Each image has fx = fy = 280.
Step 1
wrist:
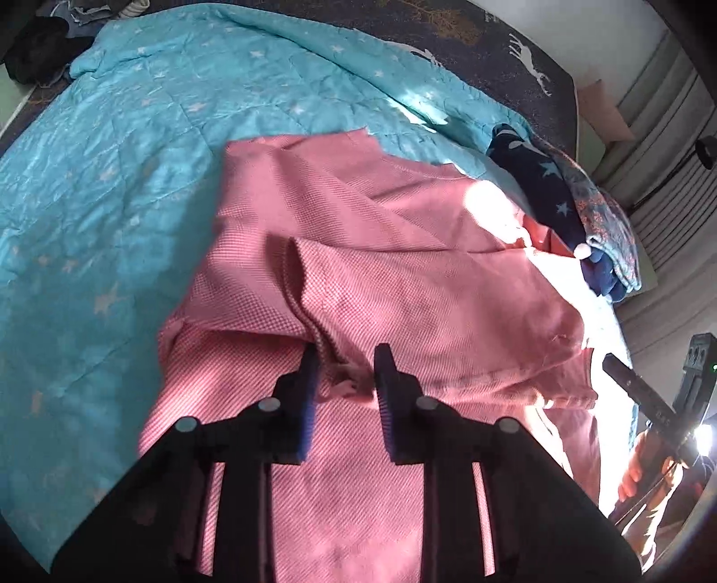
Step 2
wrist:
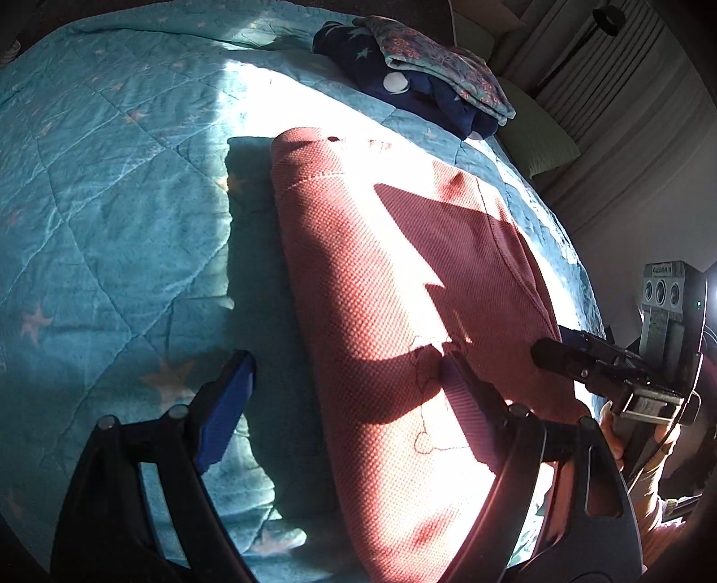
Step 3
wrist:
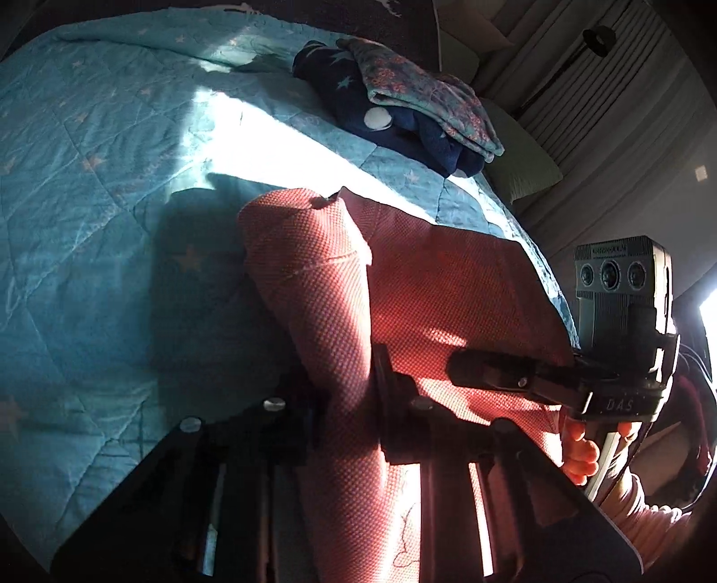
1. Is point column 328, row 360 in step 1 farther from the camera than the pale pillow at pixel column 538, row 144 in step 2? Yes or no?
no
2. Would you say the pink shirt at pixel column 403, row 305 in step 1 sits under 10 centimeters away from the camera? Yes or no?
no
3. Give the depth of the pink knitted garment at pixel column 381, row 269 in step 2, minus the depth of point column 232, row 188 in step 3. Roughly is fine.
-6 centimeters
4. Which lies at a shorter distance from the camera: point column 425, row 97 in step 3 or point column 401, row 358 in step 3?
point column 401, row 358 in step 3
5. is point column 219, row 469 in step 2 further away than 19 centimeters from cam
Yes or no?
no
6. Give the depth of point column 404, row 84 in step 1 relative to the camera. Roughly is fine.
roughly 48 centimeters
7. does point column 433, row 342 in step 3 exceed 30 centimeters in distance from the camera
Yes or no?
no
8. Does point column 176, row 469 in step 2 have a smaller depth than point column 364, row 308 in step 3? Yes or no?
yes
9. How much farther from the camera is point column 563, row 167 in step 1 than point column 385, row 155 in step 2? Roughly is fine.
14 centimeters
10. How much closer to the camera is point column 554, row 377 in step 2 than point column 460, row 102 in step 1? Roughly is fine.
39 centimeters
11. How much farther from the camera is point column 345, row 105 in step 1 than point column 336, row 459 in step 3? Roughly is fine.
21 centimeters
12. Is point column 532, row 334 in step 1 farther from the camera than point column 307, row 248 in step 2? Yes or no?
yes
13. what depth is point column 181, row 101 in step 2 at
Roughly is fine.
roughly 18 centimeters
